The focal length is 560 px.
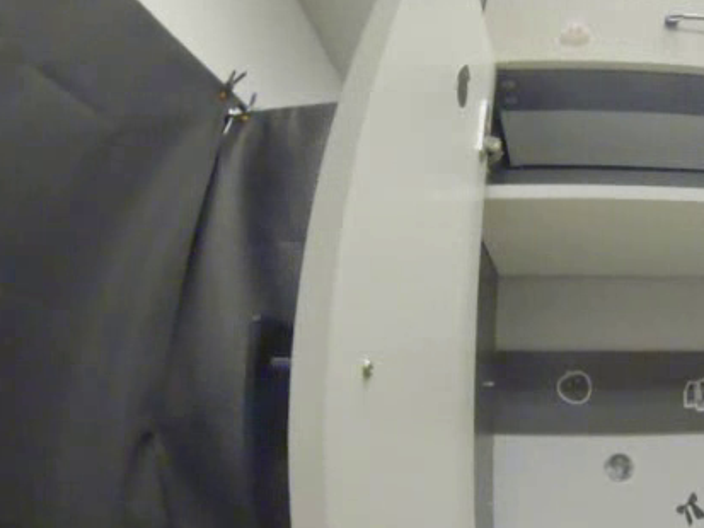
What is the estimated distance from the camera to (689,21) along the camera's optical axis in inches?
18.19

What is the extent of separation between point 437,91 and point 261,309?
84.5cm

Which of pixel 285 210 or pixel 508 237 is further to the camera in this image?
pixel 285 210

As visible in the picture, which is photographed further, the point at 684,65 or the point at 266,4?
the point at 266,4

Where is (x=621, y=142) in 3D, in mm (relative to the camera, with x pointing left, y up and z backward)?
(-333, 190, -631)

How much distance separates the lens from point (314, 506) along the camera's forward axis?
6.92 inches

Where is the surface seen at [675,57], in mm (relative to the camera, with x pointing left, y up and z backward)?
(-298, 255, -449)

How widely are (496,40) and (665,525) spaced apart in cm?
67.6

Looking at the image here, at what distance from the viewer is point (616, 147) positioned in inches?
25.49

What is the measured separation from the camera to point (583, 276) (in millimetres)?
646

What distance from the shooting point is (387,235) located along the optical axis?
0.252 metres

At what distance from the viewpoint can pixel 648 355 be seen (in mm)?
581

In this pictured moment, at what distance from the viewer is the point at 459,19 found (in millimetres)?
362

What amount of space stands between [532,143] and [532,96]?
0.452 feet

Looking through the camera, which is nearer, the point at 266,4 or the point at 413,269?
the point at 413,269

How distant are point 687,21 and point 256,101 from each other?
1198 millimetres

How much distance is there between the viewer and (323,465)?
179 mm

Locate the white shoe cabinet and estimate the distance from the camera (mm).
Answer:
(691, 230), 459 mm
